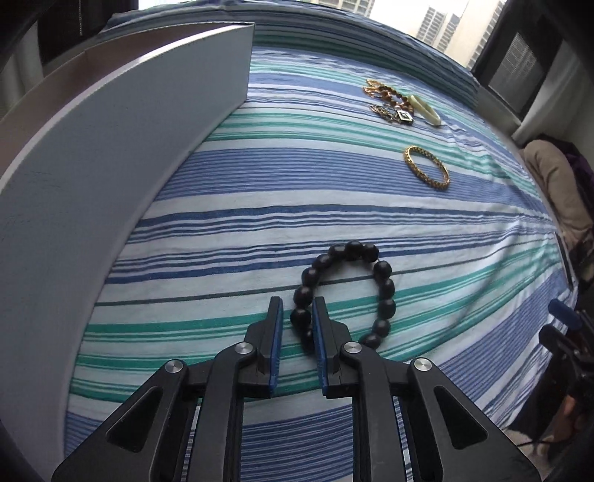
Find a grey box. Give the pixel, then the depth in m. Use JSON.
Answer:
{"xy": [111, 141], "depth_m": 0.082}

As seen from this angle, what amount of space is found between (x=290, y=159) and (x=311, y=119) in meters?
0.08

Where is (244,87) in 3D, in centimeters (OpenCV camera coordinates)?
(-5.6, -17.6, 20.7)

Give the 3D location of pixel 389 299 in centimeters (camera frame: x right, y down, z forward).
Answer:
(6.1, 3.4, 13.5)

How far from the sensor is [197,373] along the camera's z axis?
65 mm

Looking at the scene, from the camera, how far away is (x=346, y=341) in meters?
0.08

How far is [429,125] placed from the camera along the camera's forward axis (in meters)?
0.31

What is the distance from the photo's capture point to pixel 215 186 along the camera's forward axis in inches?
6.32

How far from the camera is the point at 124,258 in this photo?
0.399ft

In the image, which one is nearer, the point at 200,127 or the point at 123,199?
the point at 123,199

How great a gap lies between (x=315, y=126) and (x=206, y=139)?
0.11m

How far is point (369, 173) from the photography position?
20.1 cm

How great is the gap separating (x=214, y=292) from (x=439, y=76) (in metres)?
0.82

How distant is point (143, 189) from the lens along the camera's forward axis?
0.421 ft

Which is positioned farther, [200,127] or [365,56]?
[365,56]

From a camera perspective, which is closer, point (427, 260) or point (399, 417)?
point (399, 417)

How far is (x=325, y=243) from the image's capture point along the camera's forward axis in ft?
0.51

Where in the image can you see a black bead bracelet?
(386,289)

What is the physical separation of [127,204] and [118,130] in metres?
0.05

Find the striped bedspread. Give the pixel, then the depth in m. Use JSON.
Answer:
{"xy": [260, 230], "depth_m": 0.151}
